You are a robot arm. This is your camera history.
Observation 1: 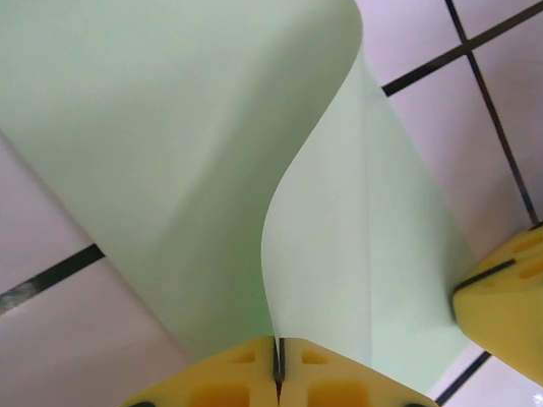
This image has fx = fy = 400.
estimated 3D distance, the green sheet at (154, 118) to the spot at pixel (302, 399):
7.3 cm
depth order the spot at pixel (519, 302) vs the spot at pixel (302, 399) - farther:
the spot at pixel (519, 302)
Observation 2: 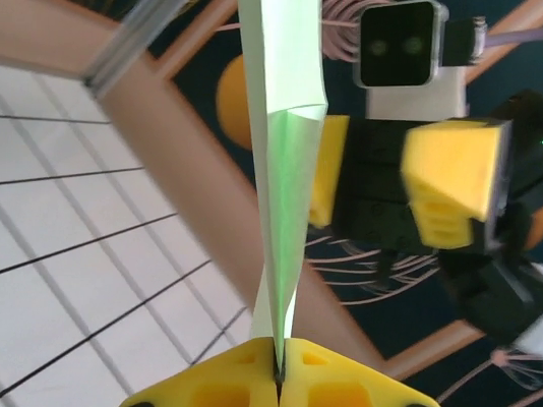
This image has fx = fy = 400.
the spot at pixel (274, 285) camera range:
8.1 cm
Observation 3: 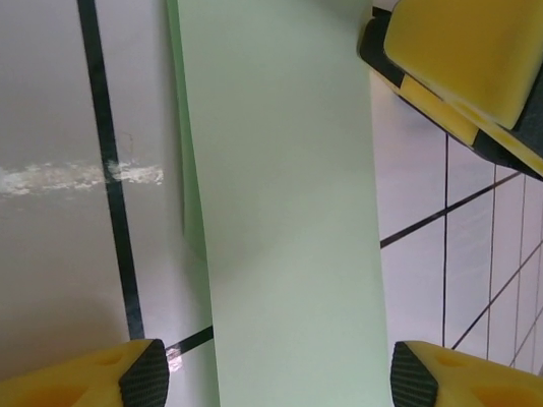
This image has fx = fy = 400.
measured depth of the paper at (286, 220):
13.6 cm
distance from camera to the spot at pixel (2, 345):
7.8 cm
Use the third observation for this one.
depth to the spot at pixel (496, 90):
8.6 cm
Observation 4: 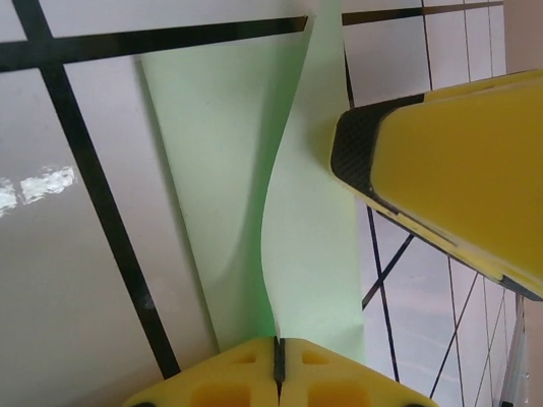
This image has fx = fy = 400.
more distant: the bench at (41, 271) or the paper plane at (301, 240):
the paper plane
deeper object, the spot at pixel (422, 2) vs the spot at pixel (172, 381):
the spot at pixel (422, 2)
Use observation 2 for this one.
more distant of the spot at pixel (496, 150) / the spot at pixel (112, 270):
the spot at pixel (112, 270)
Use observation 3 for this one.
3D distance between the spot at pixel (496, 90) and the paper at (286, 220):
7.3 cm
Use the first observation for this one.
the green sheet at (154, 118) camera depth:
10.1 cm
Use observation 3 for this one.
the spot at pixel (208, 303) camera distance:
11.5 cm
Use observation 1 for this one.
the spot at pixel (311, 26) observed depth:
11.9 cm
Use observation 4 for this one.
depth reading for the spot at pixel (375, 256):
16.1 cm
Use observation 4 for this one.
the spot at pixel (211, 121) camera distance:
8.9 cm
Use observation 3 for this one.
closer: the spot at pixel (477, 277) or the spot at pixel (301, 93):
the spot at pixel (301, 93)
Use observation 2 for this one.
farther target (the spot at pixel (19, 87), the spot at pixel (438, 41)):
the spot at pixel (19, 87)
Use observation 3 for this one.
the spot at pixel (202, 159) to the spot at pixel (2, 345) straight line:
6.1 cm
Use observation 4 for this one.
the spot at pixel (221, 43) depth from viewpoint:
9.2 cm
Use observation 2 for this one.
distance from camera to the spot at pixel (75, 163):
57.2 cm
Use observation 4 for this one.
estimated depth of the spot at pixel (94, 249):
6.8 cm
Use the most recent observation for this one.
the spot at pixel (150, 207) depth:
7.6 cm
